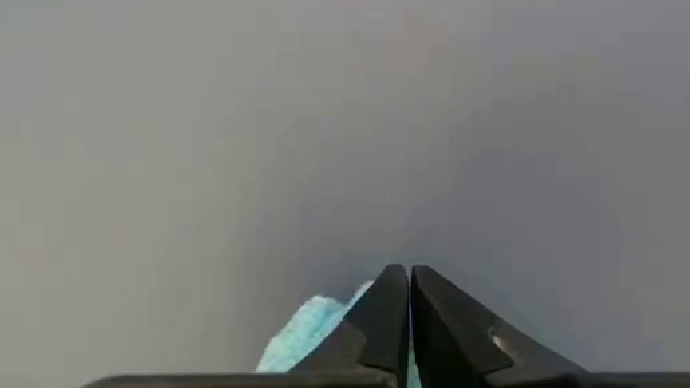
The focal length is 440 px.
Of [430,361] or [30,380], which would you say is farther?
[30,380]

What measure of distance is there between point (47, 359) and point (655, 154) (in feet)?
0.719

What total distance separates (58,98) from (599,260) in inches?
6.90

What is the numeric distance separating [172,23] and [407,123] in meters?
0.076

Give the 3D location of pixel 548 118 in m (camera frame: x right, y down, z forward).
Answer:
(0.055, -0.020, 0.114)

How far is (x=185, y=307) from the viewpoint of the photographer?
0.150 meters

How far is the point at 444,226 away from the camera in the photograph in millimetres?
126

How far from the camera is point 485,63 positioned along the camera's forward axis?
11.5cm

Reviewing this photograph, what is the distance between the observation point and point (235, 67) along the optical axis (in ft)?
0.429

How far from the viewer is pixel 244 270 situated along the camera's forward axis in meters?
0.143

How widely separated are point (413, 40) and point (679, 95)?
0.070 metres

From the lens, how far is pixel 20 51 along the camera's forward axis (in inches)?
5.73

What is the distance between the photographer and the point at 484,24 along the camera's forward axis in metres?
0.114

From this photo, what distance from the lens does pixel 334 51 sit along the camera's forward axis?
0.123 meters

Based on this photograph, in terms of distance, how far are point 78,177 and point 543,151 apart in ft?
0.486

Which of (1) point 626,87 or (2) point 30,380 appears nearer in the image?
(1) point 626,87

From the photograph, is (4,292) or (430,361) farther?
(4,292)

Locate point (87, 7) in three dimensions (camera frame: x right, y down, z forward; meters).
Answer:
(-0.078, -0.057, 0.138)

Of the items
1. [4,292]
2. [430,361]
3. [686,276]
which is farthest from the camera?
[4,292]

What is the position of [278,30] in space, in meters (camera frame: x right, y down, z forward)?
(-0.019, -0.046, 0.126)

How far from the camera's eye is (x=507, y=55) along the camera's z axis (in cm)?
11.4

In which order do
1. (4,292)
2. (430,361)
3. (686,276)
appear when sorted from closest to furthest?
(430,361)
(686,276)
(4,292)

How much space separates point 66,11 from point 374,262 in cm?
12.3
